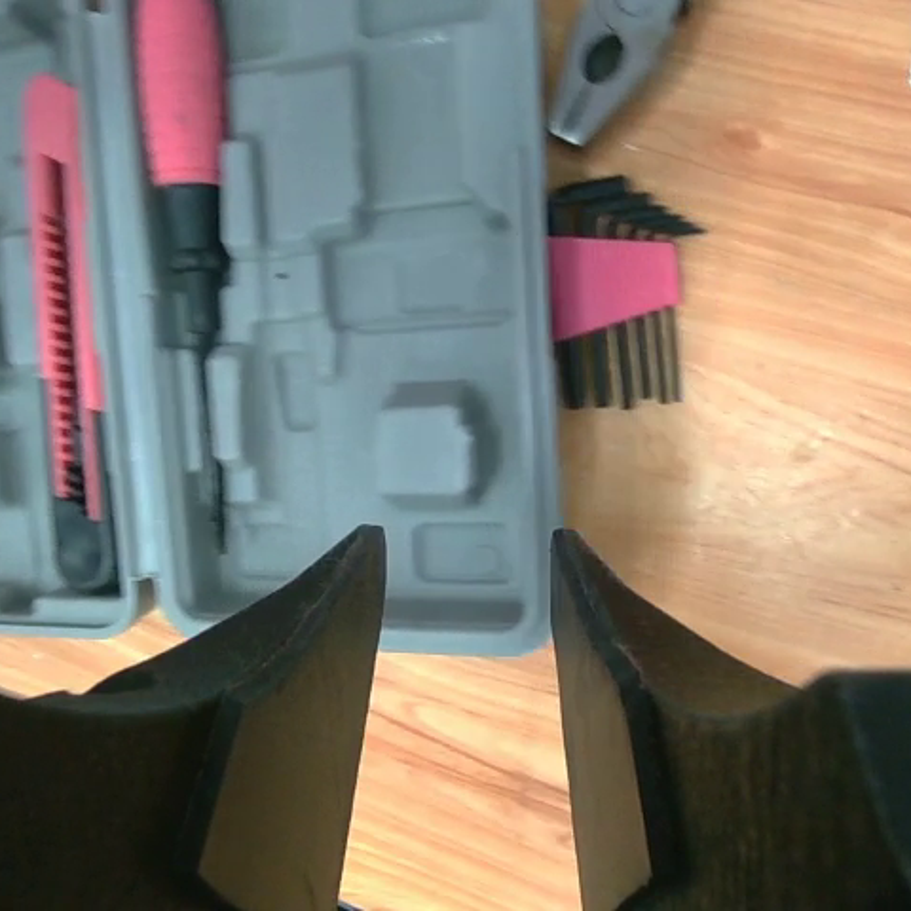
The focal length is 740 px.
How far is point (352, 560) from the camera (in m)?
0.123
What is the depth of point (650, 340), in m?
0.200
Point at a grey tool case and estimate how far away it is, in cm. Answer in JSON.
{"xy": [382, 369], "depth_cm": 21.4}
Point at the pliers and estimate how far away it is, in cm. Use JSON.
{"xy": [619, 38], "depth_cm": 18.2}
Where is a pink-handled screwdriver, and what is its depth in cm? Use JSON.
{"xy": [181, 57], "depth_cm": 20.3}
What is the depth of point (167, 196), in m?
0.210
